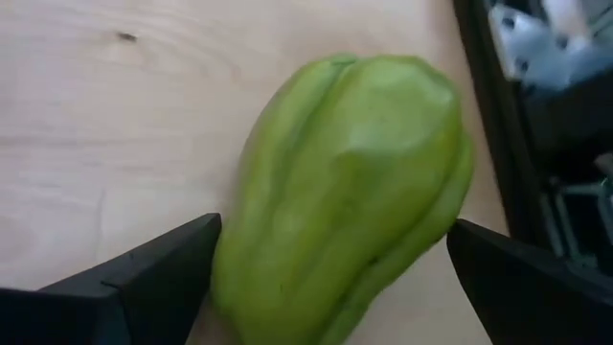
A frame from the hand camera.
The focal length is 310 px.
Give the lateral move that would center the gripper on the ridged green pepper-like vegetable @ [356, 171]. I need it in mm. Number only. Count right as positive.
Answer:
+2
Which direction along the image's vertical axis must the gripper shift to point at the ridged green pepper-like vegetable?
Answer:
up
